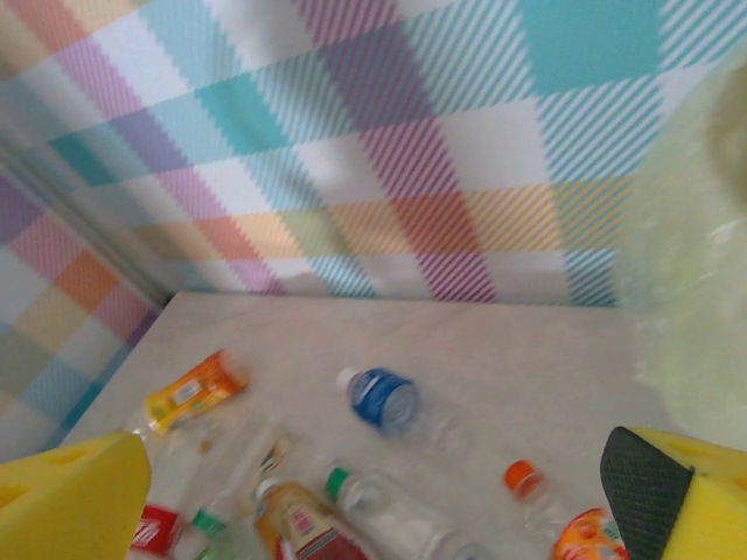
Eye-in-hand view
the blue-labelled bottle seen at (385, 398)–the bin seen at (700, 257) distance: 13 inches
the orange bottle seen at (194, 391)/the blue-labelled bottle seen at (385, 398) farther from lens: the orange bottle
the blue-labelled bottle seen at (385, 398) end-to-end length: 6 inches
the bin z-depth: 7 inches
